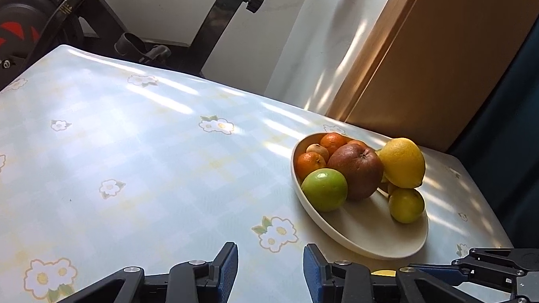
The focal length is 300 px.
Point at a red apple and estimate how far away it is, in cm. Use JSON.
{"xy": [357, 162], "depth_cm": 31.9}
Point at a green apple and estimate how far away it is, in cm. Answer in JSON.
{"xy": [324, 187], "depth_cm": 29.4}
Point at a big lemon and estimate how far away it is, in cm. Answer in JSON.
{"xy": [401, 157], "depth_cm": 32.2}
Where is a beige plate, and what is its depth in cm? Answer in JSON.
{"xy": [364, 227], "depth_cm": 32.8}
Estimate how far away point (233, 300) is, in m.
0.220
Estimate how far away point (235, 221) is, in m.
0.276
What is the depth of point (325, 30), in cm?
71.1
